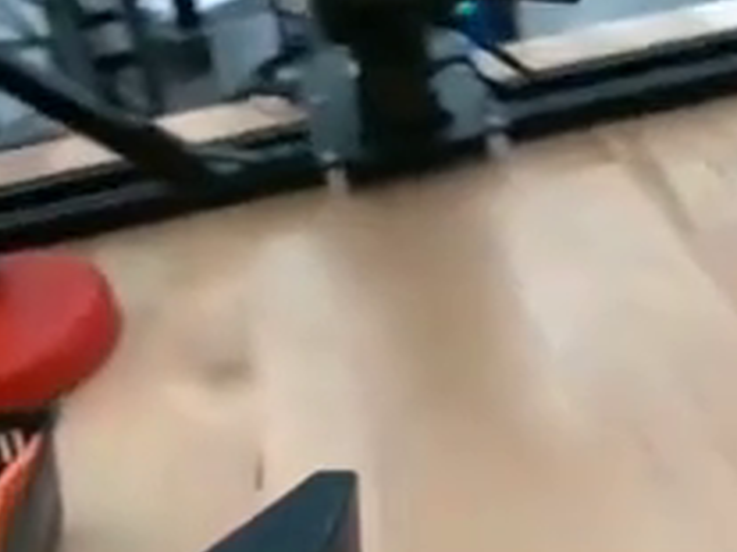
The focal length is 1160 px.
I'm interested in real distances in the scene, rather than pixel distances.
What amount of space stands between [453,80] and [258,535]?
0.732 m

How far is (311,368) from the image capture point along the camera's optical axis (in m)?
0.581

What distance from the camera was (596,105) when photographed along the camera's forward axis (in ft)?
2.527

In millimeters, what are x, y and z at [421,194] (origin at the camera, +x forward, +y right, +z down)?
(729, 35, -51)

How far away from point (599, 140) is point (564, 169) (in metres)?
0.045

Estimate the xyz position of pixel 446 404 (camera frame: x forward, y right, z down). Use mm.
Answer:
(532, 37, 59)

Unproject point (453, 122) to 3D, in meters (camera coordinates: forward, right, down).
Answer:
(0.759, 0.058, -0.099)

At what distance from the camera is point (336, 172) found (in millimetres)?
749

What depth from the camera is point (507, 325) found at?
579mm

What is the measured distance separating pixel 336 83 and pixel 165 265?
210mm

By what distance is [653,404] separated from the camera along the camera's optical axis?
1.646 ft

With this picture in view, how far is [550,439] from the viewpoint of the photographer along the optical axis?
19.53 inches

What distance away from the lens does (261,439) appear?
21.17 inches

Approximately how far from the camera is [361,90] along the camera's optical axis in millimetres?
759

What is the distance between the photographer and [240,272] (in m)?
0.683

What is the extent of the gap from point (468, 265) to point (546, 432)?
160 mm

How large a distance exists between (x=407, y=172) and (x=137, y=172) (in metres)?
0.181
